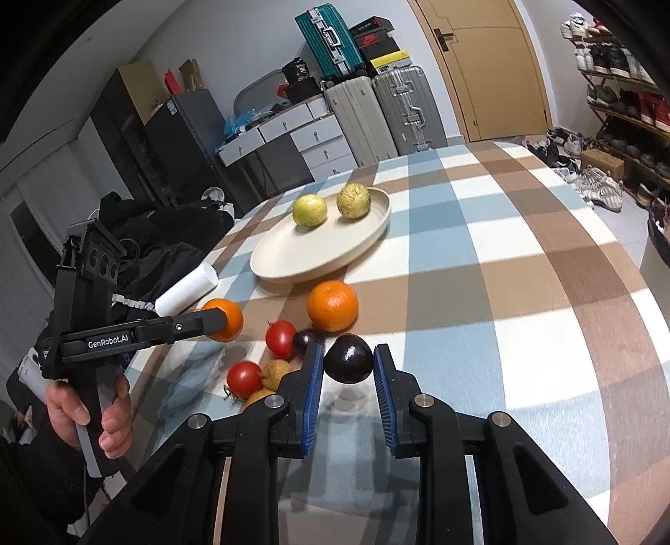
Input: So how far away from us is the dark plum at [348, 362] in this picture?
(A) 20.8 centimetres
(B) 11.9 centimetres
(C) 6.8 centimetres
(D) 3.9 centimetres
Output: B
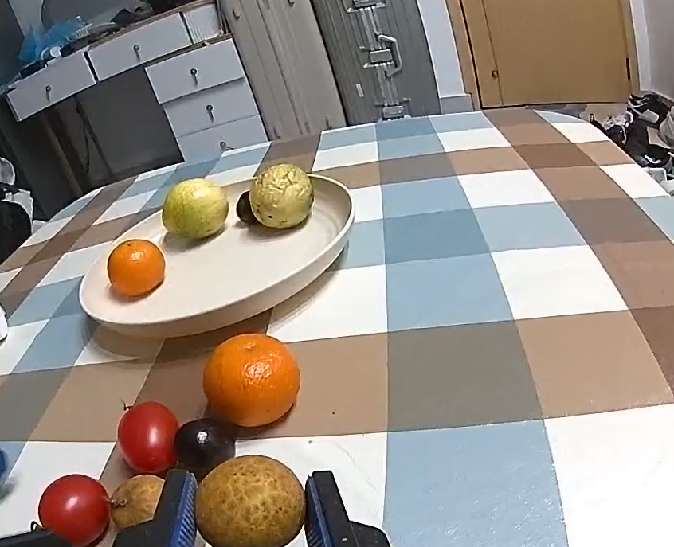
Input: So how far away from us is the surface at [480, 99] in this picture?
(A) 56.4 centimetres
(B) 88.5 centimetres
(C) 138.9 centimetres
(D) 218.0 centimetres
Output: D
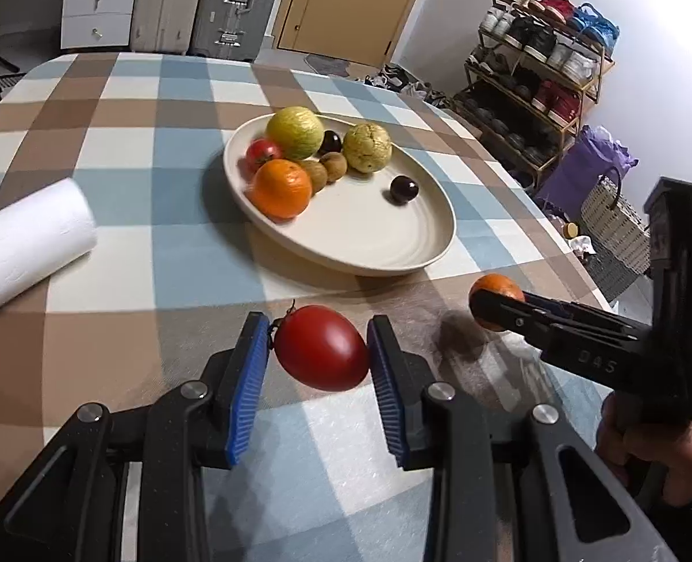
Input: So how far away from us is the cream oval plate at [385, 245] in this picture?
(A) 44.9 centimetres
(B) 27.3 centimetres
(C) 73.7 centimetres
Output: B
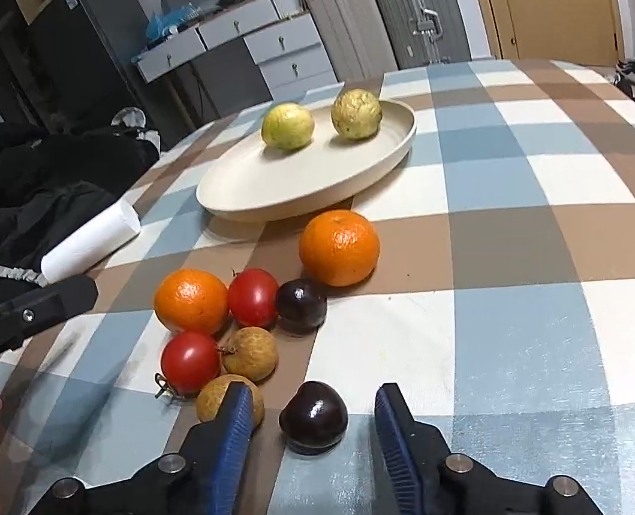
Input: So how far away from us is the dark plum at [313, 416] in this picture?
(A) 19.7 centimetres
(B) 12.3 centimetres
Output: B
